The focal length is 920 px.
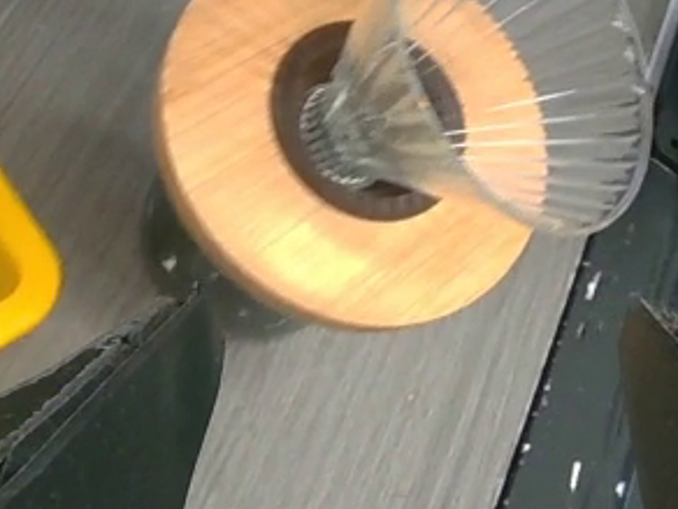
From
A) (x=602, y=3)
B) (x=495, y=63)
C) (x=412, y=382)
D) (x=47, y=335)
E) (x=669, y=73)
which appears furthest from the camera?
(x=669, y=73)

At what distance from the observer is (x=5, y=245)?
0.296 metres

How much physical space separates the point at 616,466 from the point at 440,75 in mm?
248

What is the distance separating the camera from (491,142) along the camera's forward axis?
0.270 metres

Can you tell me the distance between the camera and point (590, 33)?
24.8 cm

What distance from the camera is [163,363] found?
0.423 feet

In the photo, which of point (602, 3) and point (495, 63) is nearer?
point (602, 3)

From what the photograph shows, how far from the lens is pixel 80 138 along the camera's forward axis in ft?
1.232

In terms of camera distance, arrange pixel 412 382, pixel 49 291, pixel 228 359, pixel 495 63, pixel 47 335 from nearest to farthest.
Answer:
pixel 495 63, pixel 49 291, pixel 47 335, pixel 228 359, pixel 412 382

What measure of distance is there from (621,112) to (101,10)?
0.239 m

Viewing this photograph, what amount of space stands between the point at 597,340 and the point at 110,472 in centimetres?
37.4

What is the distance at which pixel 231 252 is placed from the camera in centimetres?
23.8

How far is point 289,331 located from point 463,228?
5.60 inches

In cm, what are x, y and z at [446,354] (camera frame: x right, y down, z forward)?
(5.0, 4.5, 41.6)

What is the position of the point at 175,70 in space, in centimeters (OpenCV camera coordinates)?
(-4.3, -4.9, 24.4)

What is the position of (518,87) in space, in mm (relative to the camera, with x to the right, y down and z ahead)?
(57, -53, 281)

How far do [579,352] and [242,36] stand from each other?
261mm

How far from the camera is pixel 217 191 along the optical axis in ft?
0.788

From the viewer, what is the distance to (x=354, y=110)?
0.235 metres

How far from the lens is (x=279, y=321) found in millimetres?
389

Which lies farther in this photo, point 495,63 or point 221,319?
point 221,319

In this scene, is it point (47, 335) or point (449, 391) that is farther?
point (449, 391)

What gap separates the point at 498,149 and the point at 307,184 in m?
0.060
